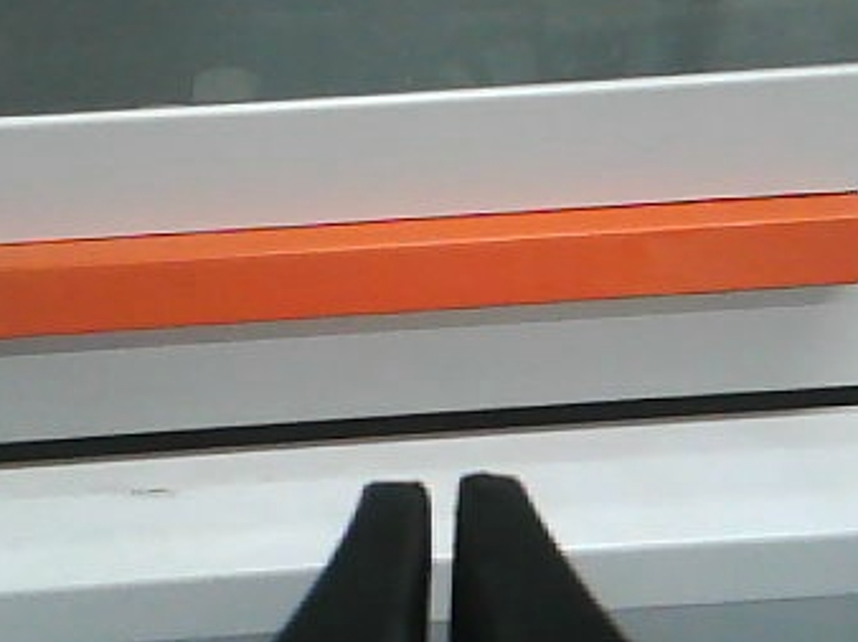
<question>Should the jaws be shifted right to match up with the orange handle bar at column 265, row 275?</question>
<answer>no</answer>
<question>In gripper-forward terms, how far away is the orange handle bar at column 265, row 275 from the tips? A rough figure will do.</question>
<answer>9 in</answer>
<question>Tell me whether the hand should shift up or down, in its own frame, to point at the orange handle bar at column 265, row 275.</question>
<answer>down</answer>
